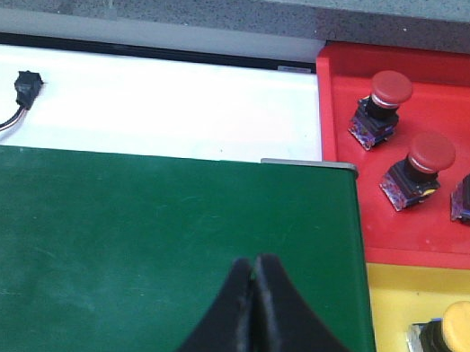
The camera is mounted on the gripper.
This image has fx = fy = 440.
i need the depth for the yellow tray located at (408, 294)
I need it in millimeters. ~371 mm.
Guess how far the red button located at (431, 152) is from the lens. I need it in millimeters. ~358 mm.
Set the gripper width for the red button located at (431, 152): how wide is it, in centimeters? ~3.6 cm.
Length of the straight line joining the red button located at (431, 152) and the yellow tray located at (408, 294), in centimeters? ~11.9 cm.
